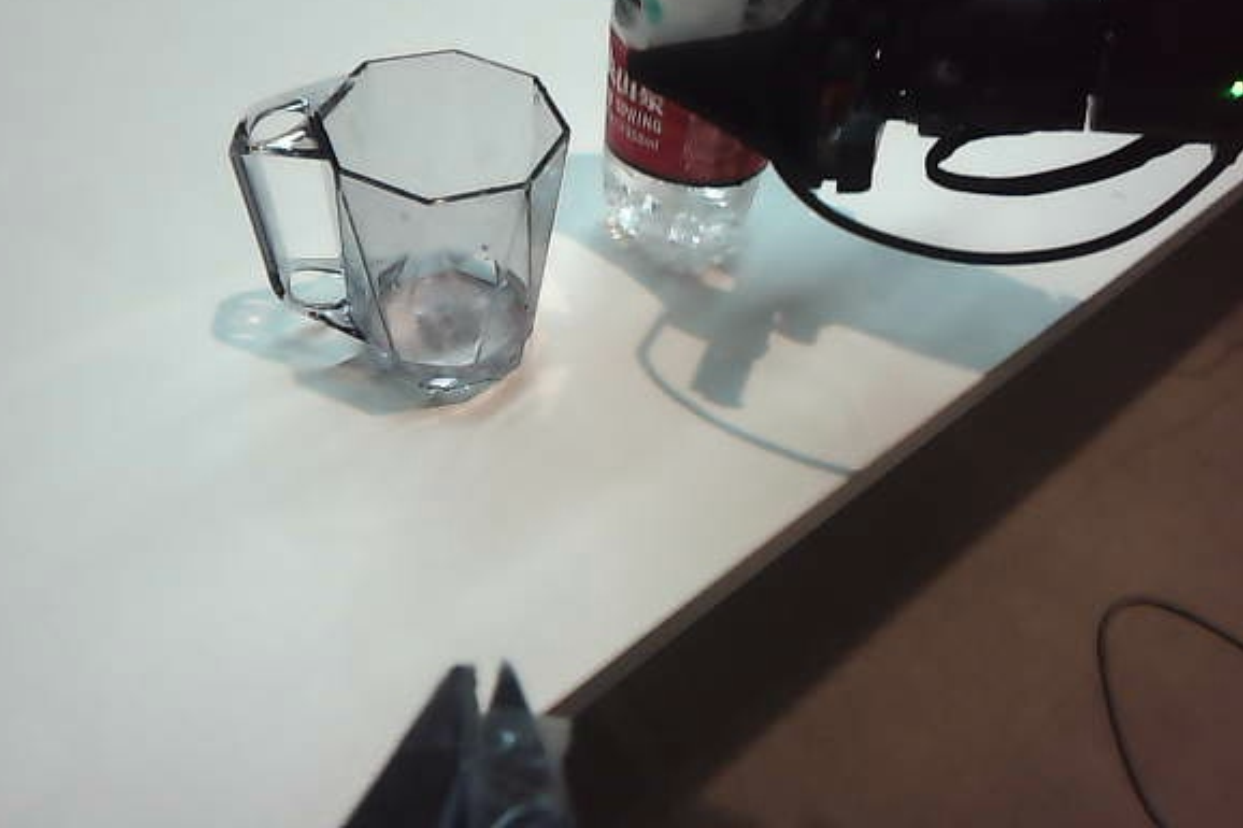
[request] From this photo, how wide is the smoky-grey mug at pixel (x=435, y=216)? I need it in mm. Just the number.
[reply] 106
